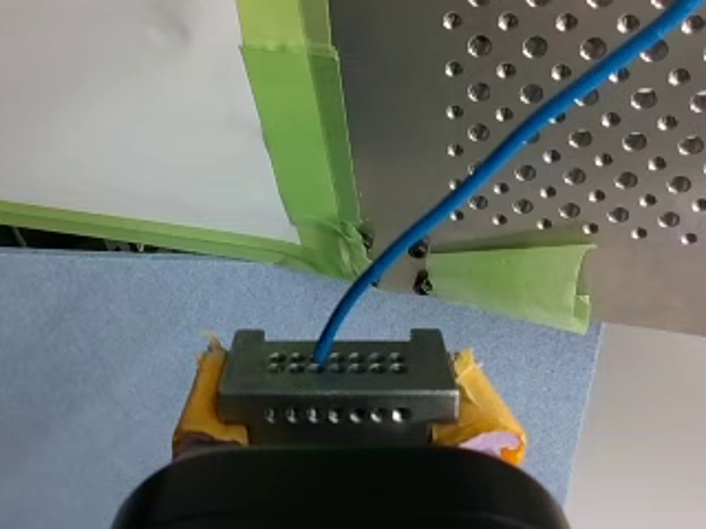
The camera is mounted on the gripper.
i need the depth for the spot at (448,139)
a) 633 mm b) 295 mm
b
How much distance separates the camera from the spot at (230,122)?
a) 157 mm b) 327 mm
b
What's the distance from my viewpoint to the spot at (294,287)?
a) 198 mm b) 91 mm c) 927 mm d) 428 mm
d
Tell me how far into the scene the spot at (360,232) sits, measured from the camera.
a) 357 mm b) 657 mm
a
